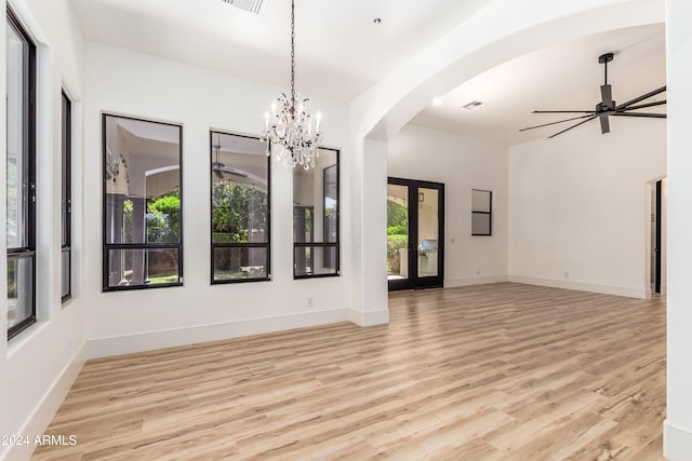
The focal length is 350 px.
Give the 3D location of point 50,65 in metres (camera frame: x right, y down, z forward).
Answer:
(-2.09, -1.17, 2.48)

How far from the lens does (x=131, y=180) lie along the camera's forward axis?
12.8ft

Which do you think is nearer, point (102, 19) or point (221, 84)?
point (102, 19)

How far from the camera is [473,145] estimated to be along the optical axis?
8.39 meters

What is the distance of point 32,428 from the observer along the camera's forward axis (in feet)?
6.77

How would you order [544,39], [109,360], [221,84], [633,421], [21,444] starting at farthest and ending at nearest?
[221,84] > [109,360] > [544,39] > [633,421] > [21,444]

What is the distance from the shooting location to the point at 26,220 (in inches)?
92.0

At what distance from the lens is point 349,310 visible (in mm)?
5082

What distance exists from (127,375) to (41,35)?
2731 millimetres

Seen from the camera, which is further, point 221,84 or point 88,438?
point 221,84

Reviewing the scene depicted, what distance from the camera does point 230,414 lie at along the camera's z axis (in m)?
2.48

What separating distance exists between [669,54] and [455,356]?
290 cm

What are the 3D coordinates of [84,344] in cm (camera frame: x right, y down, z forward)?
(-256, 112, 344)

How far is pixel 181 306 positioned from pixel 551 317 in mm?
5104

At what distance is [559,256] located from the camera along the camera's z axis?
8000 millimetres

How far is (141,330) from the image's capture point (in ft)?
12.4

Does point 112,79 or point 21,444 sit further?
point 112,79

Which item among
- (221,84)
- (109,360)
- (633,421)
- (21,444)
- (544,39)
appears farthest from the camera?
(221,84)

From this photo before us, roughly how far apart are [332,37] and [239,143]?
1744 millimetres

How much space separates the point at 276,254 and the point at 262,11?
271 cm

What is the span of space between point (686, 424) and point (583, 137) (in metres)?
7.17

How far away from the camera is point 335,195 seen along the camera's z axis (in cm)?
511

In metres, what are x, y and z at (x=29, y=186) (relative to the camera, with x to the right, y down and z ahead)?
(-2.13, -0.30, 2.36)
